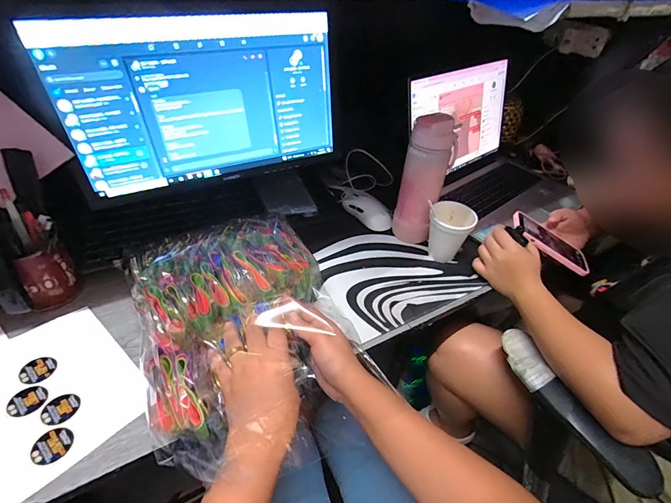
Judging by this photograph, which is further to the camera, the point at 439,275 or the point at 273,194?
the point at 273,194

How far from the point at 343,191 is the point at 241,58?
32.3cm

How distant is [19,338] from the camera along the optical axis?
49.1 cm

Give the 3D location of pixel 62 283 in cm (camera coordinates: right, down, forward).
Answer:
(-39.1, 4.6, 52.8)

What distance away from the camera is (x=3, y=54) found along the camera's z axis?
450 mm

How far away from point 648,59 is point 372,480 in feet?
3.27

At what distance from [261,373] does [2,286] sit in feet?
1.15

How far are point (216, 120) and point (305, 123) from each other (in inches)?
6.26

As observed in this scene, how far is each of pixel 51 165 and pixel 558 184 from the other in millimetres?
976

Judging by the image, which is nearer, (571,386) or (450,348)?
(571,386)

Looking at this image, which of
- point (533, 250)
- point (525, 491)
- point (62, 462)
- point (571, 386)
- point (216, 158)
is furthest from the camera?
point (216, 158)

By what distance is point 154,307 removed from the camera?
0.45 m

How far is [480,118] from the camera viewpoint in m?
0.84

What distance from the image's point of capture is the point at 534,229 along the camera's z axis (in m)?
0.63

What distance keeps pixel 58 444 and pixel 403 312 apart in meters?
0.45

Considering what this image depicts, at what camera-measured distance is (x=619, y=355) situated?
1.408 ft

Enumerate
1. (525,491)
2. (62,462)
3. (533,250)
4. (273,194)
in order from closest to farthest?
(525,491) → (62,462) → (533,250) → (273,194)

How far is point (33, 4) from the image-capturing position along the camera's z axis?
1.423 feet

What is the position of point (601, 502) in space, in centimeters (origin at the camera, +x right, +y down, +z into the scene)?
(46.4, 43.6, 58.4)

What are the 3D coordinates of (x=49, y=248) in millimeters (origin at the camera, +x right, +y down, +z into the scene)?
(-393, -4, 509)

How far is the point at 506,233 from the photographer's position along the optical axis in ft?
1.86

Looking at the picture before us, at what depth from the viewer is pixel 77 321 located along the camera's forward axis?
0.52m

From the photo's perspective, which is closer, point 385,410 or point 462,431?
point 385,410
